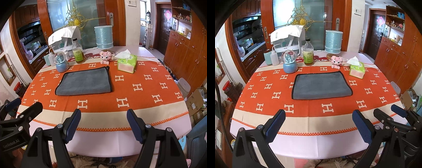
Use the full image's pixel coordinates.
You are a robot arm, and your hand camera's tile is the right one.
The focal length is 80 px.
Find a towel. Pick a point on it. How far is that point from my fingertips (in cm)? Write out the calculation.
Where the fingertips would meet: at (317, 108), depth ≈ 13.1 cm
Towel: at (321, 85), depth ≈ 42.2 cm
Forward = object depth - fingertip depth = 42.2 - 13.1 = 29.1 cm
Right of the fingertips ≈ 1.7 cm
Down from the fingertips ≈ -4.6 cm
Straight-line distance = sqrt(forward^2 + right^2 + down^2) = sqrt(29.1^2 + 1.7^2 + (-4.6)^2) = 29.5 cm
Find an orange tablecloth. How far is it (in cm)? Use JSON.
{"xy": [253, 95], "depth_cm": 37.3}
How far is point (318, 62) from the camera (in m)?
0.60
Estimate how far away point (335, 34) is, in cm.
47.3
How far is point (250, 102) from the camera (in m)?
0.34
